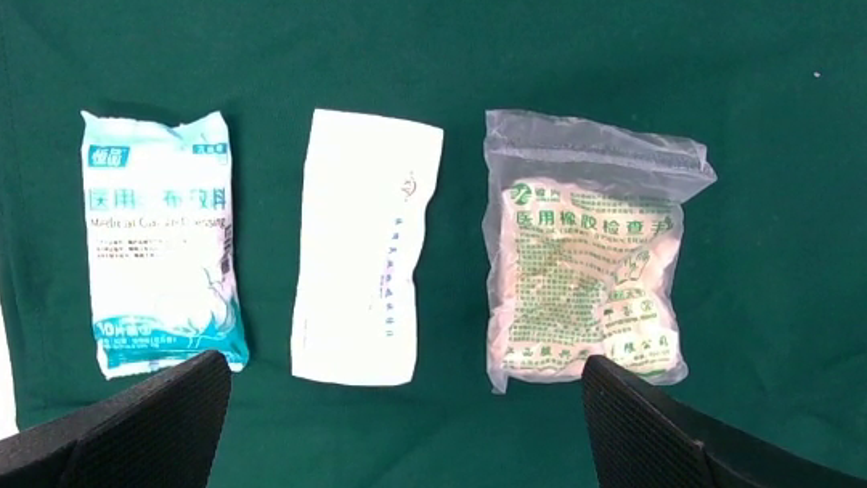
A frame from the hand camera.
From this photo, how wide is the white packet at (371, 166)? Tell me briefly.
roughly 4.9 centimeters
